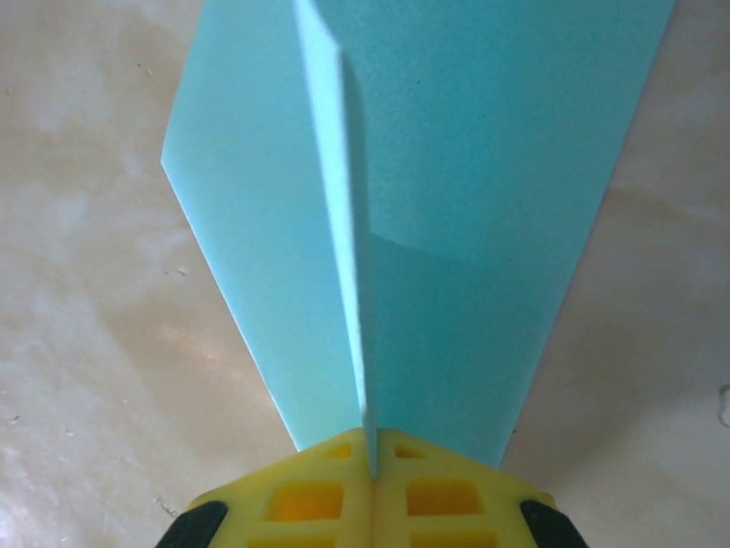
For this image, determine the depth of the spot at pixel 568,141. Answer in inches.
approx. 3.6 in
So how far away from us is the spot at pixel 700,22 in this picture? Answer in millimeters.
approx. 87 mm
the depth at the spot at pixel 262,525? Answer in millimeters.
approx. 59 mm
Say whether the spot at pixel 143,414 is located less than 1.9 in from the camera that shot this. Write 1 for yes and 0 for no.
0
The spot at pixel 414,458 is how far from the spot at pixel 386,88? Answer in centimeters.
approx. 7.3 cm
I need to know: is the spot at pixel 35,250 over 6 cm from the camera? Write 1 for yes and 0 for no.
1
